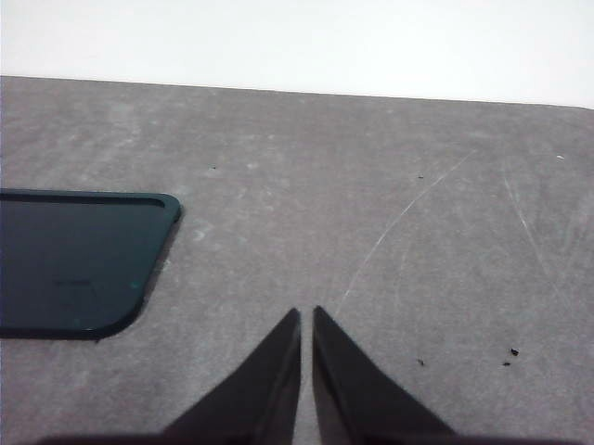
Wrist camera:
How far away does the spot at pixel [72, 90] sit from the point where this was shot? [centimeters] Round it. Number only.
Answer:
64
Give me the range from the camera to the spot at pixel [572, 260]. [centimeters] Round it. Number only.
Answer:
35
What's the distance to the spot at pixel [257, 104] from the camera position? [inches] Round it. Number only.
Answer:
25
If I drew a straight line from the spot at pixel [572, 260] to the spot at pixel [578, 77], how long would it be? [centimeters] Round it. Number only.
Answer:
47
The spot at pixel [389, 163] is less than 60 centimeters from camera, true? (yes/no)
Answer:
yes
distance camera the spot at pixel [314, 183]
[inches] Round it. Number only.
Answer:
17
